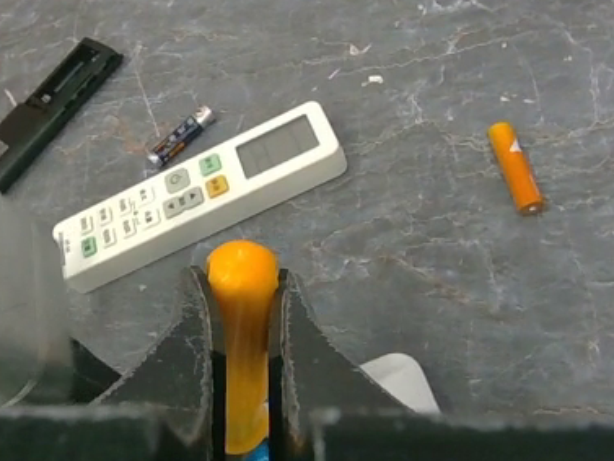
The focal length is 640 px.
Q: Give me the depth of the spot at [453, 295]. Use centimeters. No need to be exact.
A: 26 centimeters
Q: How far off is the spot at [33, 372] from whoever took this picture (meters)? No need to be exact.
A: 0.10 meters
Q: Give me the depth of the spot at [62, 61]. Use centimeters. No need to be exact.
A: 39 centimeters
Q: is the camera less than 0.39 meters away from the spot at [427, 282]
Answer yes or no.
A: yes
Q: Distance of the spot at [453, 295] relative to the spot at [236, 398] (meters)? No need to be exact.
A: 0.13 meters
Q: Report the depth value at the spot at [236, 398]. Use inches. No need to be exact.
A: 6 inches
